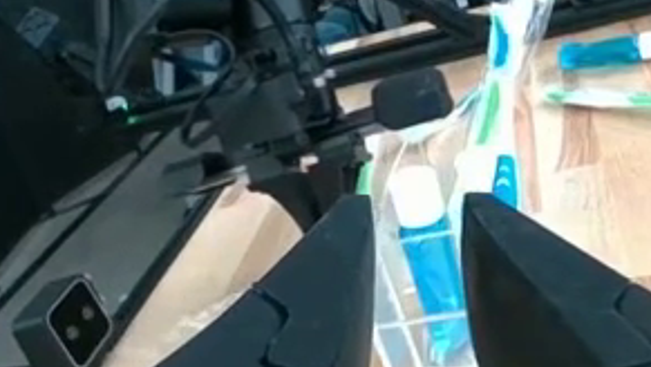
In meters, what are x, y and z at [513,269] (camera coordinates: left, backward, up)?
(-0.021, -0.083, -0.010)

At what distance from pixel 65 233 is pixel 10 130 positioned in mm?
537

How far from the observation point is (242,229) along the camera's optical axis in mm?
572

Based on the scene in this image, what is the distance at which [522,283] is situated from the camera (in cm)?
8.0

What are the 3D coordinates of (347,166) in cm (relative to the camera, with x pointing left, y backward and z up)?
(-1.4, -43.4, 1.1)

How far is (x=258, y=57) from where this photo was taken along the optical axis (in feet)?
1.386

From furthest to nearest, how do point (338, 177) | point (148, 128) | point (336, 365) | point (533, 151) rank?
point (148, 128) > point (533, 151) > point (338, 177) > point (336, 365)

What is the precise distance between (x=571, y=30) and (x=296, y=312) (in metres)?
0.718

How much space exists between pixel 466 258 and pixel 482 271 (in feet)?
0.035

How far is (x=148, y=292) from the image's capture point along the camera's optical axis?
1.752ft

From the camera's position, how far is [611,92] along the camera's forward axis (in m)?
0.564

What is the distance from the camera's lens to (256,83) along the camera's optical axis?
1.278 ft

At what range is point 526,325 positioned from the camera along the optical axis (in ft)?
0.263

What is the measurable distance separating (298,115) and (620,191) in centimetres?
20.7

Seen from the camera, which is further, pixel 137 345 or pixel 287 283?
pixel 137 345

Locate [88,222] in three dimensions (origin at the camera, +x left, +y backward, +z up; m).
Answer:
(0.974, -3.084, -0.155)

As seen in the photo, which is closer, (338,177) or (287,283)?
(287,283)

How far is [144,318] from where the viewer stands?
503 millimetres

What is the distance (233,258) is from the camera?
1.759ft

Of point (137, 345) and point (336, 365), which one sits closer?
point (336, 365)

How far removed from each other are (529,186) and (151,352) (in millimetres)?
264

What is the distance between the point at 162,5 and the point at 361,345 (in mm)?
337

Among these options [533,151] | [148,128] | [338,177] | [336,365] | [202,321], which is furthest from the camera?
[148,128]
